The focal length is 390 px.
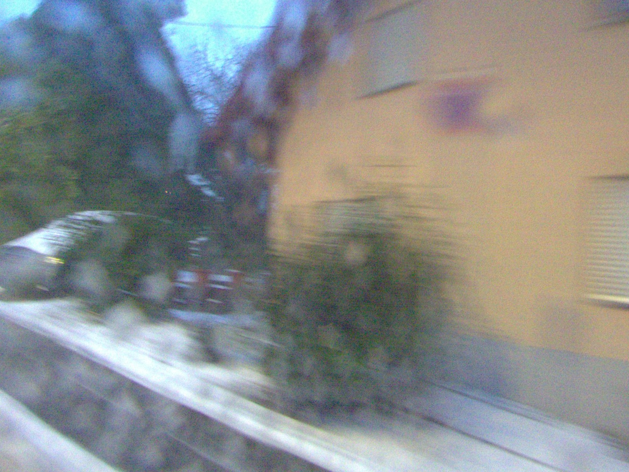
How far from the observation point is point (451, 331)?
486 cm

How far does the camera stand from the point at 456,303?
2602 millimetres

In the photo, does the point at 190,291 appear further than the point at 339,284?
Yes

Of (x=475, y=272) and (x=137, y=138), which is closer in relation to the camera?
(x=475, y=272)

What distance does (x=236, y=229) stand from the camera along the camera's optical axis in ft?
49.5

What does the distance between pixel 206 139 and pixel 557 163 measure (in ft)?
17.8

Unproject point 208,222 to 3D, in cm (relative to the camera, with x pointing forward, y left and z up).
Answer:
(1240, 342, 43)

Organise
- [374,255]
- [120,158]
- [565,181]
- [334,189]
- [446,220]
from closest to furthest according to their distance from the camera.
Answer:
[374,255], [565,181], [446,220], [334,189], [120,158]

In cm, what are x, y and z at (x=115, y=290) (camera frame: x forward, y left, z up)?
(554, 291, -77)

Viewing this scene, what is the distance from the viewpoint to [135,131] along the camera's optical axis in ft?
35.4

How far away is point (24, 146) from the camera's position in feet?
28.5

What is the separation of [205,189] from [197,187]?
26 cm

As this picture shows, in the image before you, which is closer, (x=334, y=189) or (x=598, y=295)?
(x=598, y=295)

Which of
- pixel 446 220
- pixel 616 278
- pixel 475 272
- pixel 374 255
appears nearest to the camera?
pixel 374 255

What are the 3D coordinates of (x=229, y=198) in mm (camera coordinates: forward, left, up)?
(13403, 2956, 1236)

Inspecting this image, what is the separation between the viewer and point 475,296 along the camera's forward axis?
471 centimetres

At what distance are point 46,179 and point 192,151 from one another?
5.70 meters

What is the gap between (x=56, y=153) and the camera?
934 cm

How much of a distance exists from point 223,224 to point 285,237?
593cm

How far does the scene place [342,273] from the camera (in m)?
3.10

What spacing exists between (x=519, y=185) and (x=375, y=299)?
108 inches

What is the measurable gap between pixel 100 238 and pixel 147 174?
19.2 ft

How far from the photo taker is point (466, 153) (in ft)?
8.71
